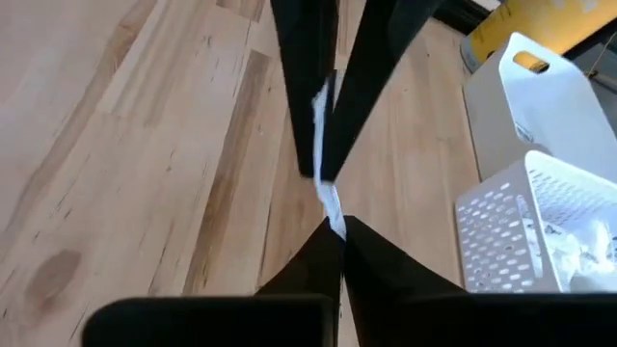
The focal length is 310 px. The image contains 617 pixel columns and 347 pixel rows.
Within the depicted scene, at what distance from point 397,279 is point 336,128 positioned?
4.4cm

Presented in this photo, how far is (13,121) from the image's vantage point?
188 millimetres

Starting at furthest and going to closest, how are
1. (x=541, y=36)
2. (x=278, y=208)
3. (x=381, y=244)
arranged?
1. (x=541, y=36)
2. (x=278, y=208)
3. (x=381, y=244)

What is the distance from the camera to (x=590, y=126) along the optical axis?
0.377m

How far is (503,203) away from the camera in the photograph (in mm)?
255

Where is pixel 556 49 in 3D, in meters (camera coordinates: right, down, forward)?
(0.306, -0.158, 0.394)

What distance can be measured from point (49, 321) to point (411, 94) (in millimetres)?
369

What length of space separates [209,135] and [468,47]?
407 millimetres

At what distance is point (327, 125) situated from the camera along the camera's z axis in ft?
0.296

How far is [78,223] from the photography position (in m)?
0.180

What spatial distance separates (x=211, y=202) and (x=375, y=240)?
160 millimetres

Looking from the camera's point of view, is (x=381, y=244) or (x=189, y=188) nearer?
(x=381, y=244)

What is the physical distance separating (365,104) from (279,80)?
22.6cm

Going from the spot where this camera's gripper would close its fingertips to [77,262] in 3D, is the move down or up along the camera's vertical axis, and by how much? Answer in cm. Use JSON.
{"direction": "down", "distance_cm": 3.1}

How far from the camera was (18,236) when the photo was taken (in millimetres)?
166

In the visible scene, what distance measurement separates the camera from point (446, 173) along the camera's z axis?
336 mm

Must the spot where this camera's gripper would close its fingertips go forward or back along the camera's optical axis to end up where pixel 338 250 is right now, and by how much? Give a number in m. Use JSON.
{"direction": "back", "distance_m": 0.031}

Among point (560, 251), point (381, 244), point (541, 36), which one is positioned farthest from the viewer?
point (541, 36)

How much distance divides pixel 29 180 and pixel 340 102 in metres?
0.197

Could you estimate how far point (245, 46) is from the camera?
29.5cm

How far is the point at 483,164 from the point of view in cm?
35.5

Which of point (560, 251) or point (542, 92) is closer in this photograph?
point (560, 251)

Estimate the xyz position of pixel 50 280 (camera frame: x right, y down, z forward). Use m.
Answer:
(-0.140, 0.056, 0.163)

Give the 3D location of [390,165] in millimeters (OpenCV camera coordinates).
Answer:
(74, -8, 306)

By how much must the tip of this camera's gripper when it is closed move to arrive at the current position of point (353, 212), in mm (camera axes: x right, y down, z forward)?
(21, 14, 155)

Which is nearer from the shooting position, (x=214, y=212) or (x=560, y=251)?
(x=214, y=212)

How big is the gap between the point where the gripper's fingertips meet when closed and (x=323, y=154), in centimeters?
3.1
